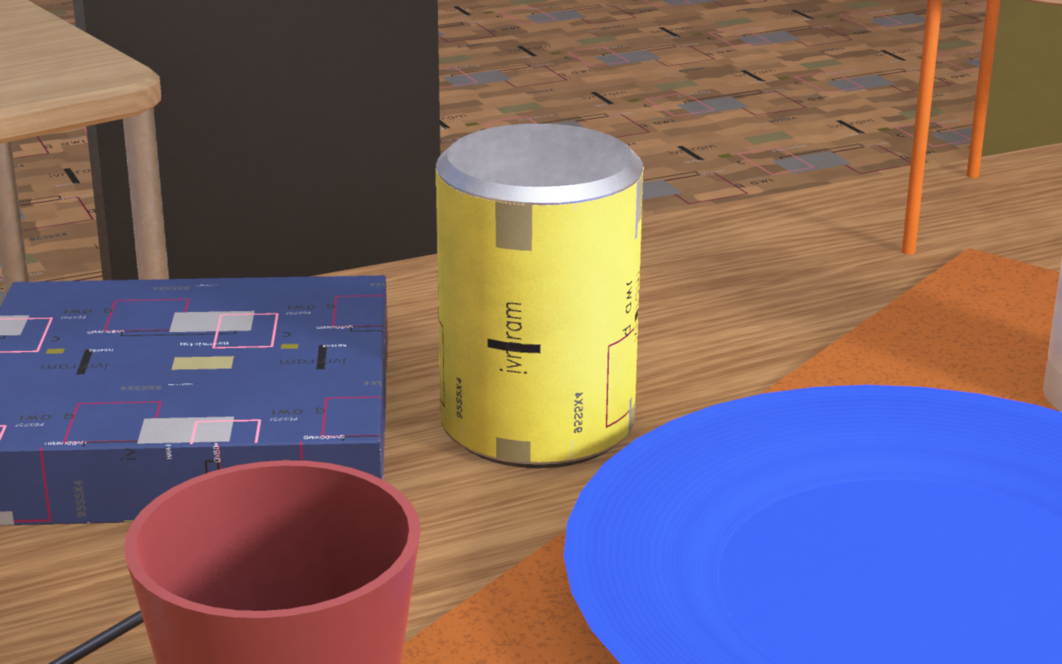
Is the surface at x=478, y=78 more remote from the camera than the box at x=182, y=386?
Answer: Yep
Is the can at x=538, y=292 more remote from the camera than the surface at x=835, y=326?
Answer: Nope
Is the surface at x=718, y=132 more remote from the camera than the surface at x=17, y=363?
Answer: Yep
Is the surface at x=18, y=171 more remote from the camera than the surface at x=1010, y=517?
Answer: Yep
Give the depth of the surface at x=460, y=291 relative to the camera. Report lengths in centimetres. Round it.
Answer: It's about 63 cm away.
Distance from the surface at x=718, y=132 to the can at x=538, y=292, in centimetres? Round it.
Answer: Best guess: 228 cm.
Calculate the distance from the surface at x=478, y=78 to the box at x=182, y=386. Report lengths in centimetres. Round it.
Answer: roughly 251 cm
